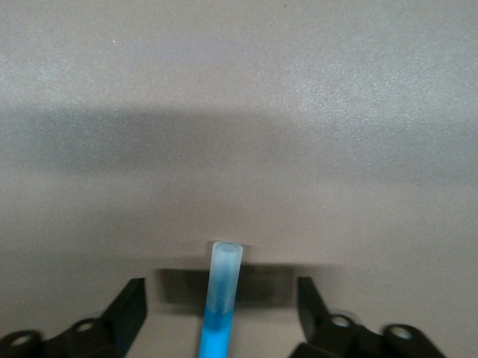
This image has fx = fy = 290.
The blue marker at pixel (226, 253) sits 2.6 centimeters from the gripper's fingertips.
